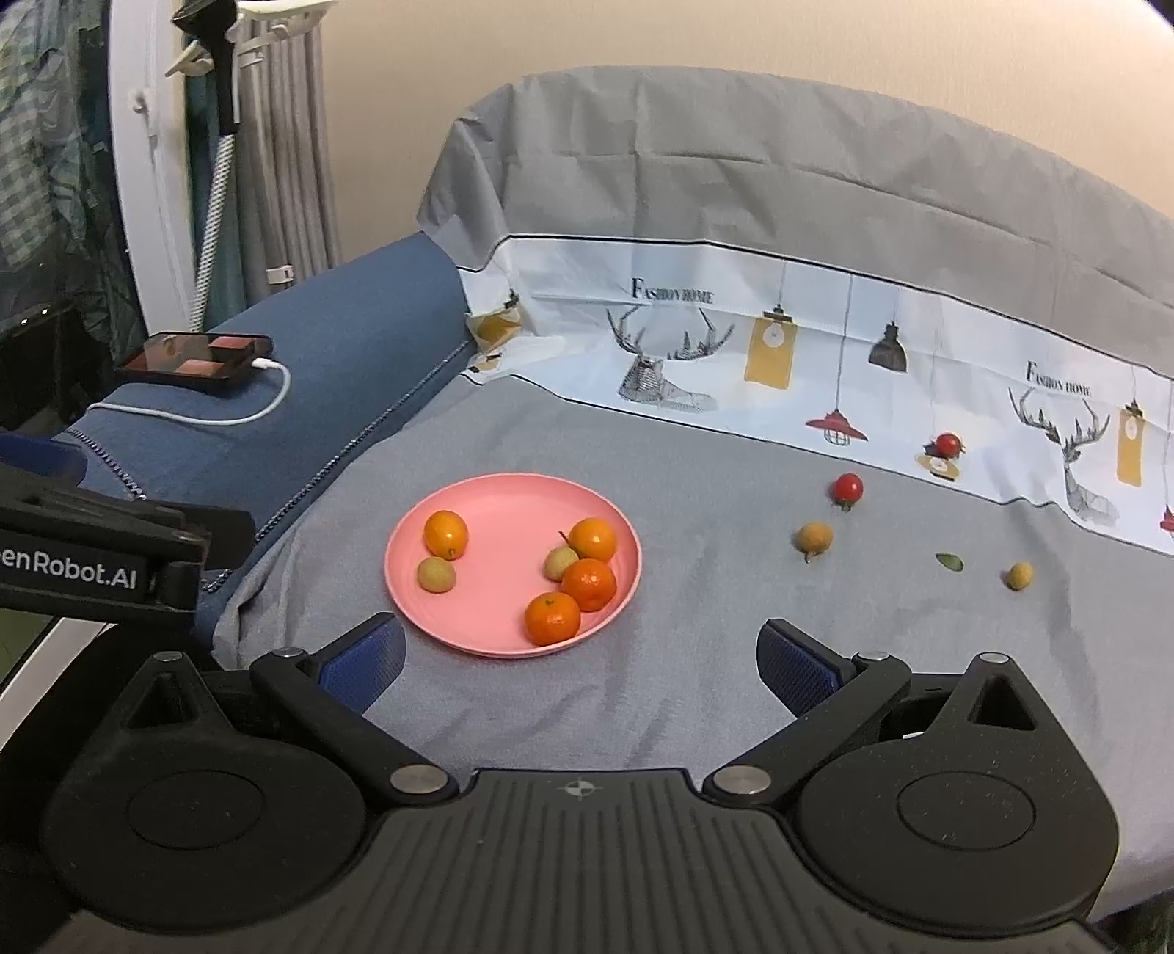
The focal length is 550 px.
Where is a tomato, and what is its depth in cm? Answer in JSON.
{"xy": [552, 614], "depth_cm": 36.4}
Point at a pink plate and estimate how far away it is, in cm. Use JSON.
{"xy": [515, 514], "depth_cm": 48.2}
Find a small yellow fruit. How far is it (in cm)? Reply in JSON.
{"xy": [813, 538], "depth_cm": 45.2}
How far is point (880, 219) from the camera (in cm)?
59.8
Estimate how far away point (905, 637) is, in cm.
37.6
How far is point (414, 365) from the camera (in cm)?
60.8
